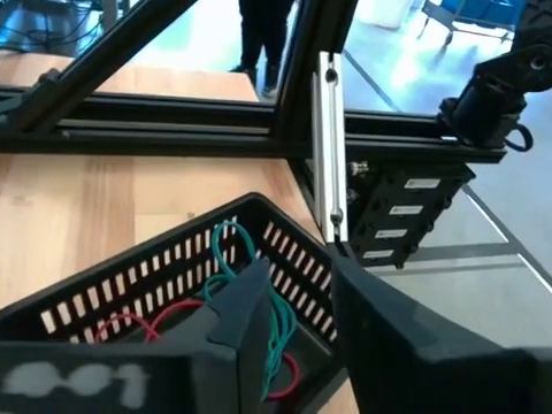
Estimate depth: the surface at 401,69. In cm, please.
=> 320.5 cm
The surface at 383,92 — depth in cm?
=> 274.6 cm
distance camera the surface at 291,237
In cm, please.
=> 22.3 cm
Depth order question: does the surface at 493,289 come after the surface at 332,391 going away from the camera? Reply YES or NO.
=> YES
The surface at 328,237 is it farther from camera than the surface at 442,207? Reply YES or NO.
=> NO
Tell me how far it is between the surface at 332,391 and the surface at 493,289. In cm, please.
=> 158.9 cm
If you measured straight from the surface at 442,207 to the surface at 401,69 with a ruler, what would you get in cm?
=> 309.3 cm
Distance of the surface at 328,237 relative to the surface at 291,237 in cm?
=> 8.0 cm
